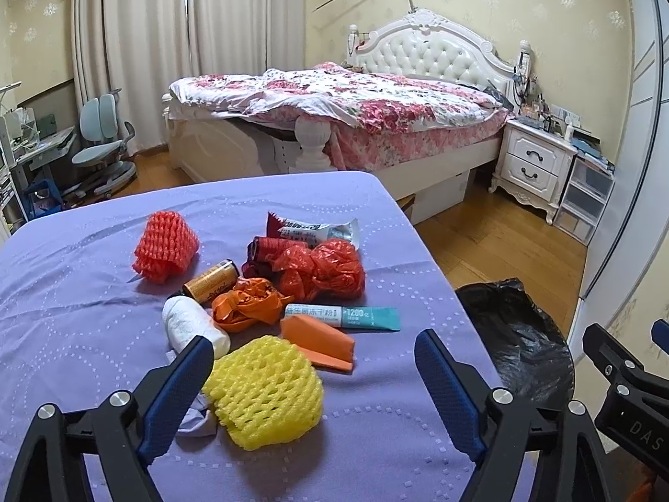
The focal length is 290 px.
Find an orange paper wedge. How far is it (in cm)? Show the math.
Pixel: (319, 343)
Endpoints: (280, 324), (353, 362)
Size in pixels = √((353 − 280)² + (362 − 324)²) = 82 px
Real size ≈ 6.1 cm
Distance = focal length × real size / size in pixels = 290 × 6.1 / 82 = 21.6 cm
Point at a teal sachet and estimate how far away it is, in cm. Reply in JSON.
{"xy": [347, 319], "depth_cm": 22.8}
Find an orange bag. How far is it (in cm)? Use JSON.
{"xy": [244, 304], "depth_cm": 21.3}
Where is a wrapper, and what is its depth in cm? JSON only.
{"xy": [316, 230], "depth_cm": 29.7}
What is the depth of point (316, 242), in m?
0.295
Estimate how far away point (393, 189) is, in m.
1.074
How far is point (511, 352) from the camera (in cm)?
39.1
